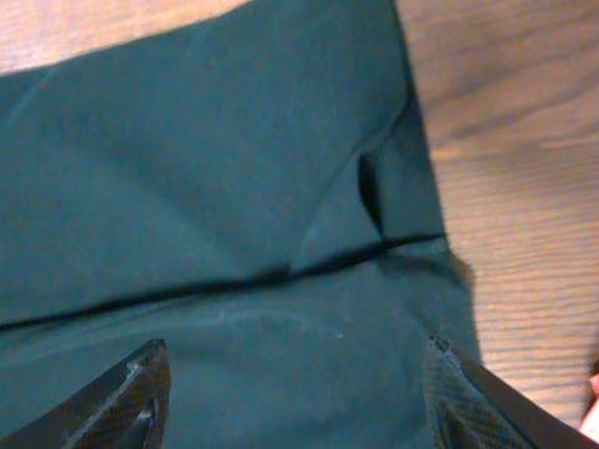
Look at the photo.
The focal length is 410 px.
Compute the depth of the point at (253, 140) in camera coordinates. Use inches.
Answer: About 10.4 inches.
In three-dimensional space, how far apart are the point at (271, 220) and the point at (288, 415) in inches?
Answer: Best guess: 4.8 inches.
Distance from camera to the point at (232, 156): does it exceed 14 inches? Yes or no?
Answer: no
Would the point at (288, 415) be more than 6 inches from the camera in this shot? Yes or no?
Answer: yes
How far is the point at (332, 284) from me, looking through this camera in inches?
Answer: I'd estimate 9.7 inches.
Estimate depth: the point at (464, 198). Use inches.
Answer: Estimated at 9.2 inches.
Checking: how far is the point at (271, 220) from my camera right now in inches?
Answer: It's roughly 10.2 inches from the lens.
